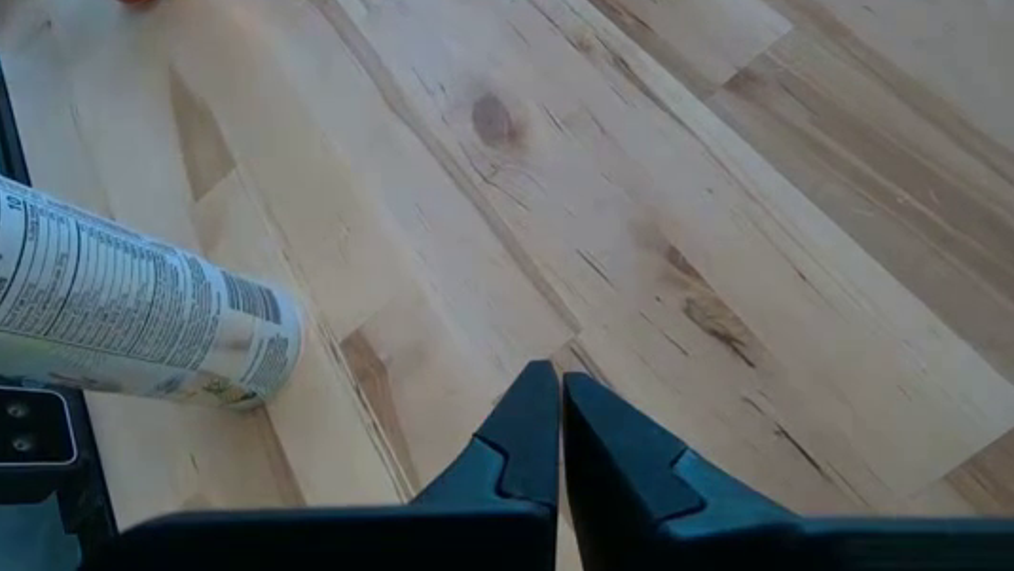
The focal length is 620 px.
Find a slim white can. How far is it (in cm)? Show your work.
Position in the image: (44, 296)
Endpoints: (45, 381), (108, 220)
Span in the image = √((108 − 45)² + (381 − 220)²) = 173 px
Actual span ≈ 5.3 cm
Distance = focal length × actual span ÷ span in the image = 620 × 5.3 ÷ 173 = 19.0 cm
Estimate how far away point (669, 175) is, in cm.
23.2
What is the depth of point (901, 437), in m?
0.181
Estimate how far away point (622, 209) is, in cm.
23.5
